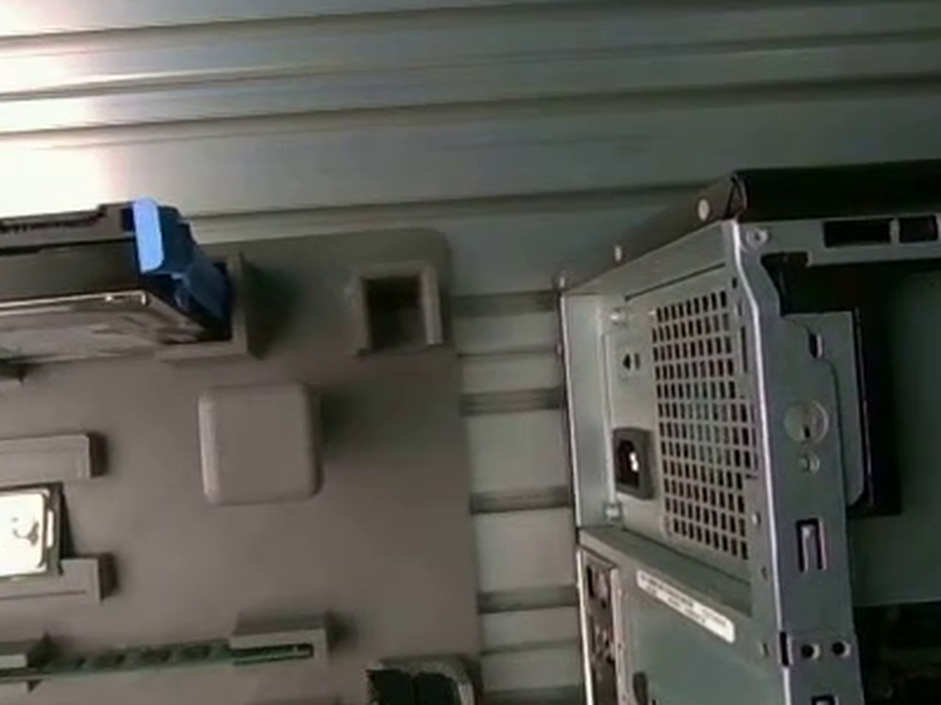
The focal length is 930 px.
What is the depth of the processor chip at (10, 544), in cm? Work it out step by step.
Actual span ≈ 3.3 cm
Edges: (10, 490), (10, 577)
Apparent span = 577 - 490 = 87 px
Distance from the camera = focal length * actual span / apparent span = 930 * 3.3 / 87 = 35.3 cm
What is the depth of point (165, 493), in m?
0.363
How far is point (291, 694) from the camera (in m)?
0.361
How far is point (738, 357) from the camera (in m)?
0.211
